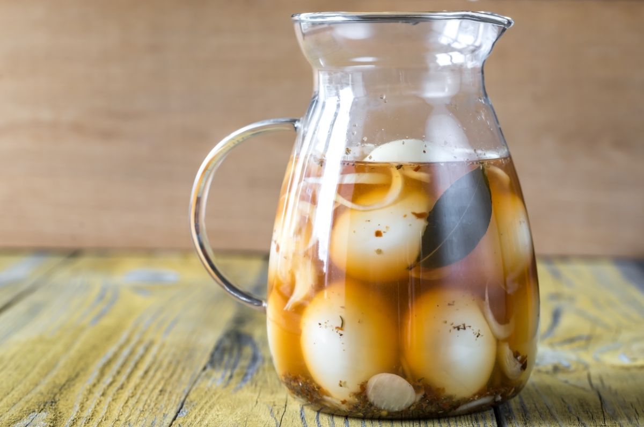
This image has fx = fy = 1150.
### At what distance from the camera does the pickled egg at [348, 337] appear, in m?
It's about 0.530 meters away.

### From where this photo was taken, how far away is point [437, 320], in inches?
20.7 inches from the camera.

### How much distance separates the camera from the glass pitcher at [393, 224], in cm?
That's 52.3 centimeters.

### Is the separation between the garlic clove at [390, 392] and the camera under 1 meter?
yes

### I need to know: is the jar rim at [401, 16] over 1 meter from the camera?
no

